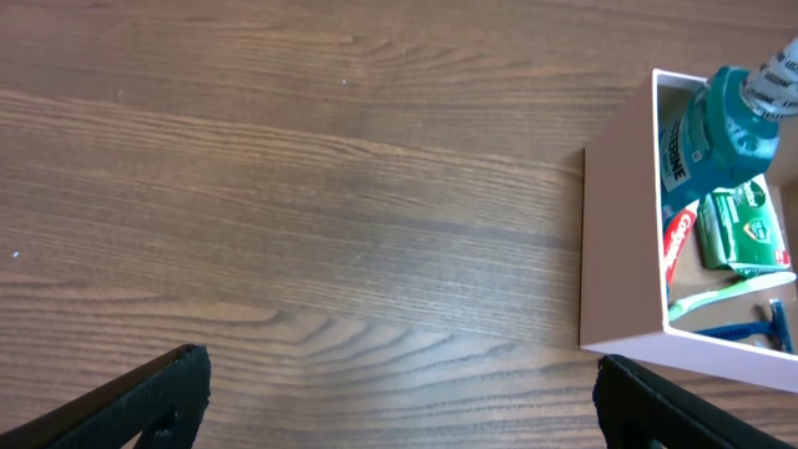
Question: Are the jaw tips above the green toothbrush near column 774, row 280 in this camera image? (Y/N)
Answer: N

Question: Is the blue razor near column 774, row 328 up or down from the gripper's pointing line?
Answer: down

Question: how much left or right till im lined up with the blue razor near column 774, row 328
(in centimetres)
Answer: 30.0 cm to the right

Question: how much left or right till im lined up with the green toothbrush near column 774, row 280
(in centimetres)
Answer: 31.4 cm to the right

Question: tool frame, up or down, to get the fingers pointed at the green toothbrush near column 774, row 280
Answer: down

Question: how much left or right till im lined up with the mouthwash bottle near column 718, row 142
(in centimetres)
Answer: 18.7 cm to the right

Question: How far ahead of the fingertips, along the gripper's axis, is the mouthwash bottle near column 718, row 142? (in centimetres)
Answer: 16.2 cm

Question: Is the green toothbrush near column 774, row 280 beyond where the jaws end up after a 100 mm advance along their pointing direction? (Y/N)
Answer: Y

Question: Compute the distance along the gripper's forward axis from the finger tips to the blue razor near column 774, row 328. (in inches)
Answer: 7.2 in

